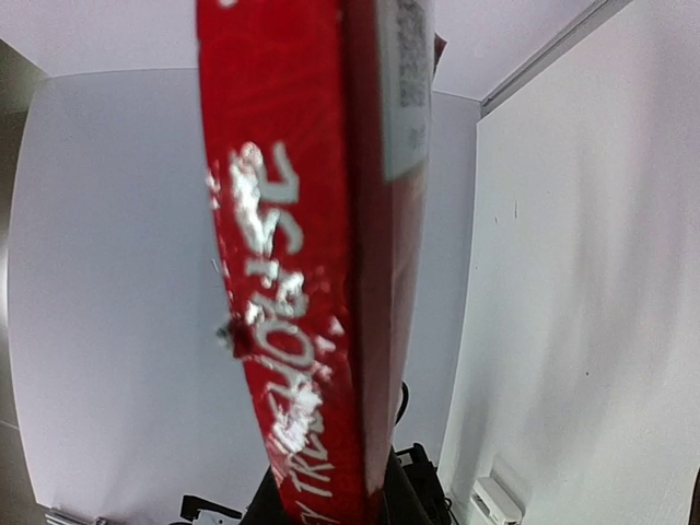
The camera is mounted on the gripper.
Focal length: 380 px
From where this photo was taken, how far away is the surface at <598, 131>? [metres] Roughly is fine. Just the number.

0.31

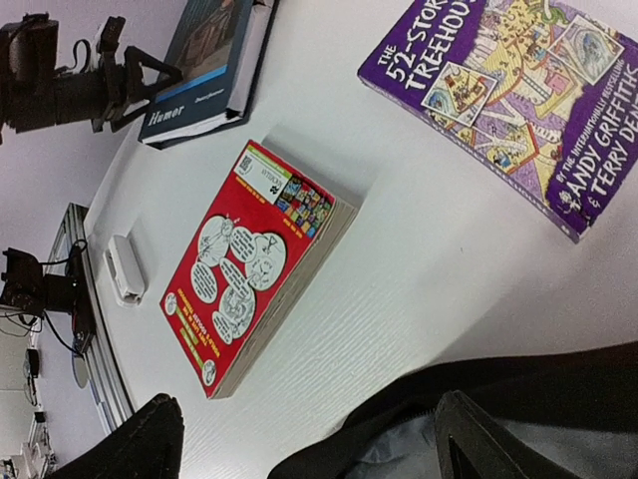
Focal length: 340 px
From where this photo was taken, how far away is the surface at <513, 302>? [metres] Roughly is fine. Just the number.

0.17

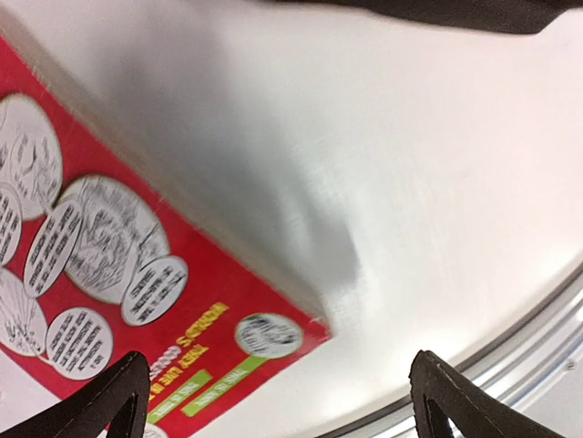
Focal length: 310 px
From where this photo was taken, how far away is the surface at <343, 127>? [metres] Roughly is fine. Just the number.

0.11

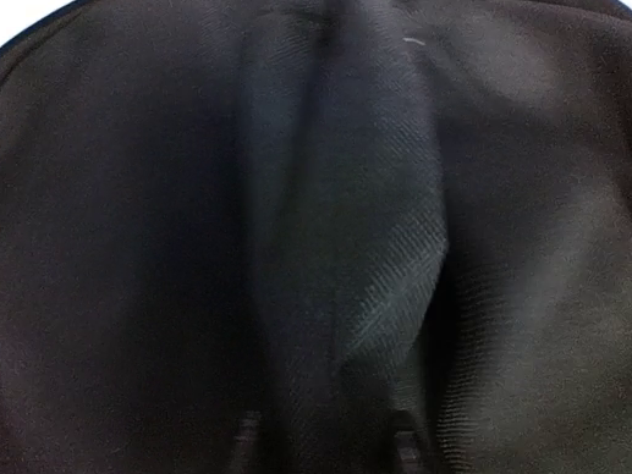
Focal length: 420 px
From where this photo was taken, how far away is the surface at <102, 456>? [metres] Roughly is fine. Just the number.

0.11

